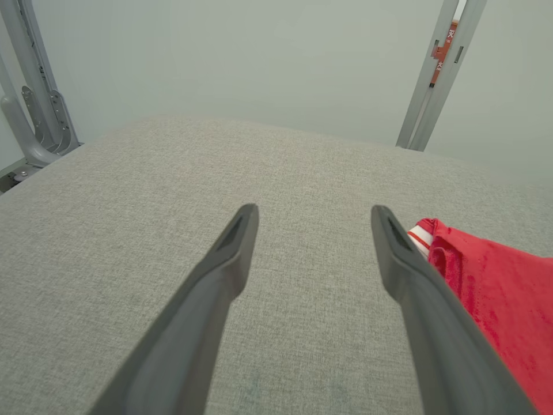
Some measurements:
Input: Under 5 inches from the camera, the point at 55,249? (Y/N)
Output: N
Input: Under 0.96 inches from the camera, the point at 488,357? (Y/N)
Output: N
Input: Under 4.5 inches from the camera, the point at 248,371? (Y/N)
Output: N
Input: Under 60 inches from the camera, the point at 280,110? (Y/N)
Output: Y
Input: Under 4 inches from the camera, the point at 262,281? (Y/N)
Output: N
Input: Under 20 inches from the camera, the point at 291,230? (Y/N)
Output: Y
